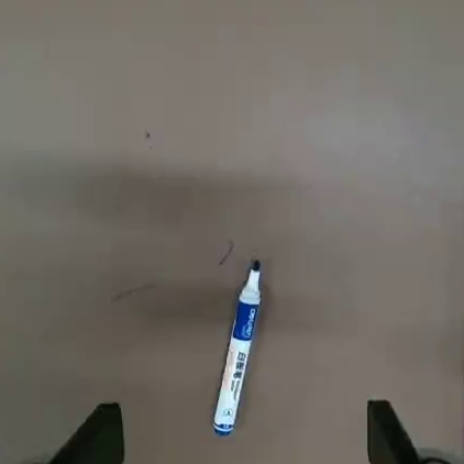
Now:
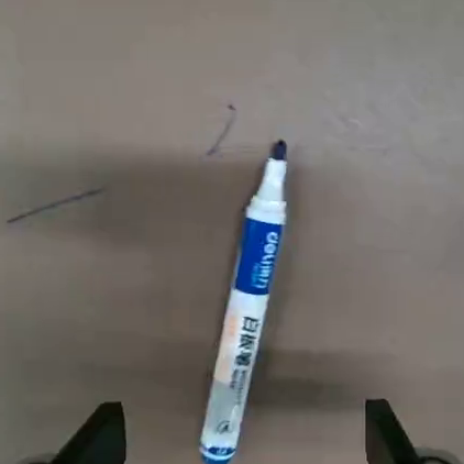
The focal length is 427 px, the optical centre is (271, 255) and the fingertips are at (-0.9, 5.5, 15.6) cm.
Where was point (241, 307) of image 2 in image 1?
[236, 347]
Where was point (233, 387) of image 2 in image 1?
[232, 390]
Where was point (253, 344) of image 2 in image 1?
[243, 367]
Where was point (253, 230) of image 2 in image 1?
[242, 307]
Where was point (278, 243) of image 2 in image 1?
[256, 314]
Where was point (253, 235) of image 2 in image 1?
[242, 310]
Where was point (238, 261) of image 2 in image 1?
[234, 323]
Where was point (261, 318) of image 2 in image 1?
[247, 353]
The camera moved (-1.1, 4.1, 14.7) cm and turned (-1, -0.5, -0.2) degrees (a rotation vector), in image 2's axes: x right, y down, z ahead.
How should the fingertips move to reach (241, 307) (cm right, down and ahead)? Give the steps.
In image 1: (236, 347)
Lens distortion: small
Without the rotation = (236, 347) rotated by (1, 0.5, 0.2) degrees = (240, 339)
Disparity in y = 339 - 307 = 32 px
Pixels from centre = 339 - 255 = 84 px
Depth = (focal length * move down - pixels from centre * move ahead) / disparity = (427 * 4.1 - 84 * 14.7) / 32 = (1750.7 - 1234.8) / 32 = 515.9 / 32 = 16.1 cm
Right of the camera = (x - centre x) * depth / focal length = (241 - 271) * 16.1 / 427 = -1.1 cm
Down from the camera = (y - centre y) * depth / focal length = (307 - 255) * 16.1 / 427 = 2.0 cm
From the fingertips = (right, down, depth) - fingertips = (-1.1, 2.0, 16.1) - (-0.9, 5.5, 15.6) = (-0.2, -3.5, 0.5) cm
Between the fingers? no
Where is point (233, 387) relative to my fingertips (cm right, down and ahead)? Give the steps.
In image 1: (232, 390)
Lens distortion: small
Without the rotation = (232, 390) rotated by (1, 0.5, 0.2) degrees = (235, 382)
Disparity in y = 382 - 387 = -5 px, too small to triangulate
Depth: about 17.2 cm
Right of the camera = (x - centre x) * depth / focal length = (233 - 271) * 17.2 / 427 = -1.5 cm
Down from the camera = (y - centre y) * depth / focal length = (387 - 255) * 17.2 / 427 = 5.3 cm
From the fingertips = (right, down, depth) - fingertips = (-1.5, 5.3, 17.2) - (-0.9, 5.5, 15.6) = (-0.6, -0.2, 1.6) cm
Between the fingers? no
